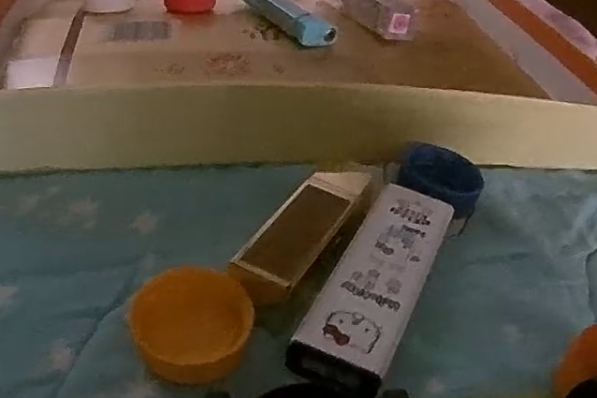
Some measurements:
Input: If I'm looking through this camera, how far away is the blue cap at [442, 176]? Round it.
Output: I'd estimate 20 centimetres.
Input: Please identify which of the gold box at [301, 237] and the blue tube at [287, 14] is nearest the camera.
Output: Closer: the gold box
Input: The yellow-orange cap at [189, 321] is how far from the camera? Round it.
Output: The yellow-orange cap at [189, 321] sits about 14 centimetres away.
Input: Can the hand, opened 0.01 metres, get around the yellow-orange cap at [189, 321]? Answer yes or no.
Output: no
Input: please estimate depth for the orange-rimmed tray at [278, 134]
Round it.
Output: Approximately 20 centimetres.
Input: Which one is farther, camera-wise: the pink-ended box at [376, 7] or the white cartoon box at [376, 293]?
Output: The pink-ended box.
